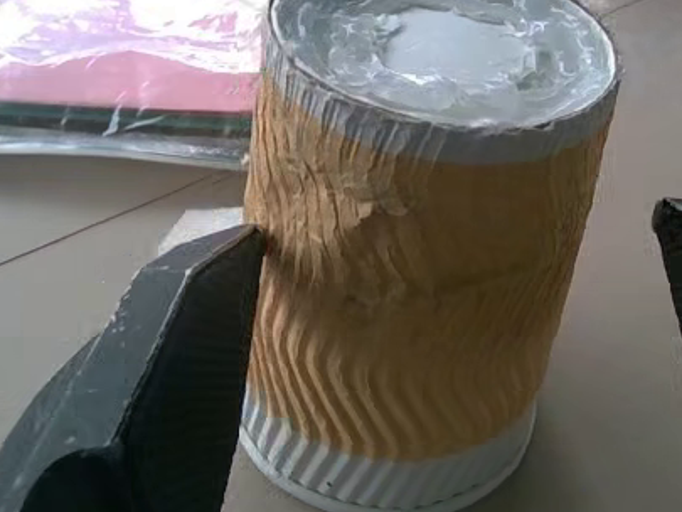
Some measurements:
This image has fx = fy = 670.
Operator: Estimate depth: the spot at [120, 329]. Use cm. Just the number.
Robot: 6.9
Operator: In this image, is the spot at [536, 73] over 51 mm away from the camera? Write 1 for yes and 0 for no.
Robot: 1
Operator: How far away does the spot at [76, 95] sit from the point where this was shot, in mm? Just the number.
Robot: 170
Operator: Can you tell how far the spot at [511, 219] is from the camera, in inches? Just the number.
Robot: 3.4
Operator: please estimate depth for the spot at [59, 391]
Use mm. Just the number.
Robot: 65
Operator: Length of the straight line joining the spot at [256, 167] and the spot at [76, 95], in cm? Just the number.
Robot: 9.2
